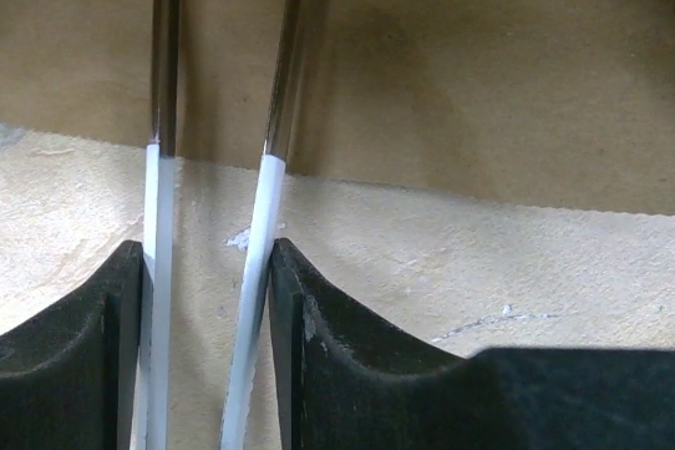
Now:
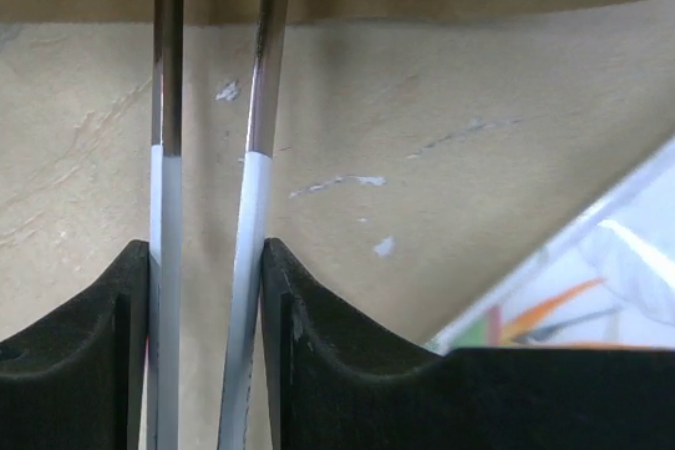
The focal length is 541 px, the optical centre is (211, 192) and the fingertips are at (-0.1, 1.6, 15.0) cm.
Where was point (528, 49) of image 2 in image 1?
[570, 241]
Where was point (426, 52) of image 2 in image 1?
[459, 228]
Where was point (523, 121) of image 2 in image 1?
[560, 317]
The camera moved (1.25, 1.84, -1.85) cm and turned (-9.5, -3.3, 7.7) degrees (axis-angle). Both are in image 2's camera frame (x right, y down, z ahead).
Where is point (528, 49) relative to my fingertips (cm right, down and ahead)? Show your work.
In image 1: (570, 241)
Lens distortion: small
Without the rotation = (570, 241) rotated by (9.5, 3.3, -7.7) degrees = (617, 98)
Disparity in x = 617 - 528 = 89 px
Pixels from centre = 617 - 211 = 406 px
Depth = (focal length · move right - pixels from centre · move ahead) / disparity = (541 · 1.25 - 406 · (-1.85)) / 89 = (676.25 - (-751.1)) / 89 = 1427.35 / 89 = 16.0 cm
Right of the camera ≈ 9.5 cm
Down from the camera ≈ -4.3 cm
Offset = (right, down, depth) - fingertips = (9.5, -4.3, 16.0) - (-0.1, 1.6, 15.0) = (9.6, -5.9, 1.0) cm
Is that point where the fingertips would close? no
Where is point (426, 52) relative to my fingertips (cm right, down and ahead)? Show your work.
In image 1: (459, 228)
Lens distortion: small
Without the rotation = (459, 228) rotated by (9.5, 3.3, -7.7) degrees = (496, 101)
Disparity in x = 496 - 426 = 70 px
Pixels from centre = 496 - 211 = 285 px
Depth = (focal length · move right - pixels from centre · move ahead) / disparity = (541 · 1.25 - 285 · (-1.85)) / 70 = (676.25 - (-527.25)) / 70 = 1203.5 / 70 = 17.2 cm
Right of the camera = (x - centre x) · depth / focal length = (426 - 211) · 17.2 / 541 = 6.8 cm
Down from the camera = (y - centre y) · depth / focal length = (52 - 192) · 17.2 / 541 = -4.5 cm
Offset = (right, down, depth) - fingertips = (6.8, -4.5, 17.2) - (-0.1, 1.6, 15.0) = (6.9, -6.1, 2.2) cm
Is that point where the fingertips would close? no
